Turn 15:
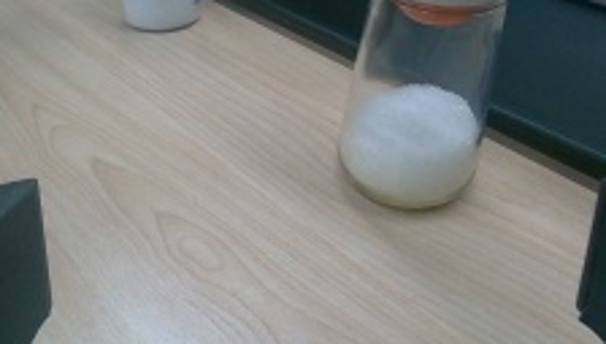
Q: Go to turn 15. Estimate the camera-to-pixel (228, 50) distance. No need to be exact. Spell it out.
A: Forty-two centimetres.
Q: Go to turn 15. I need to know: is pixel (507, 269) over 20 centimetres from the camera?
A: Yes.
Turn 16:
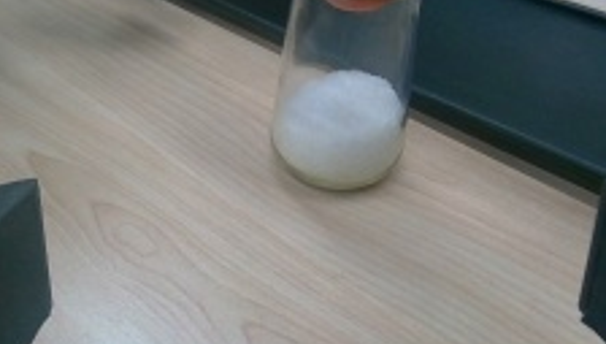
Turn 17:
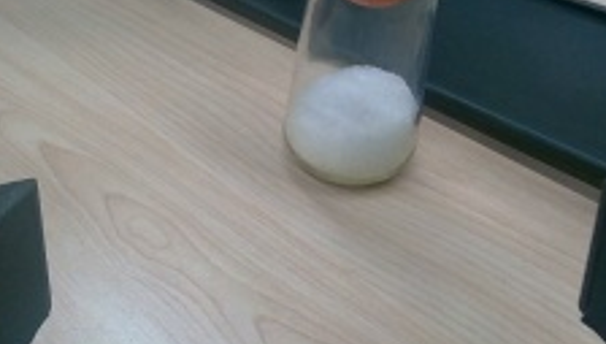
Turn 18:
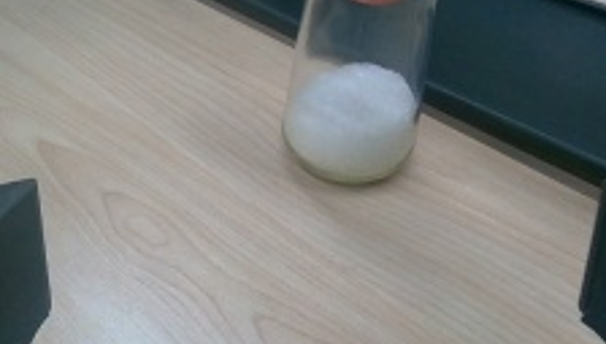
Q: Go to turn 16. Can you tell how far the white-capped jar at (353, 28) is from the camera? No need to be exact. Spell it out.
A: Twenty-five centimetres.
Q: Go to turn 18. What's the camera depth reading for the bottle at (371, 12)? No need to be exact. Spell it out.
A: Twenty-five centimetres.
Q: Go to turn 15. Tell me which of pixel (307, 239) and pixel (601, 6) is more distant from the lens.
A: Pixel (601, 6).
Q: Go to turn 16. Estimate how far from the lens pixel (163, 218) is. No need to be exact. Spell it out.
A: Twenty-eight centimetres.
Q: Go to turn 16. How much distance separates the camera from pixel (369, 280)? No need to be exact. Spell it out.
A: Twenty-six centimetres.
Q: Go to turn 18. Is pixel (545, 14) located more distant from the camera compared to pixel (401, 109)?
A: Yes.
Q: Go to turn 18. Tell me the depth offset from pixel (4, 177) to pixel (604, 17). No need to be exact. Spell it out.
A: Nineteen centimetres.
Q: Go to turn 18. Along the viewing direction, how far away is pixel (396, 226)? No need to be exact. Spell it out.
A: Twenty-eight centimetres.
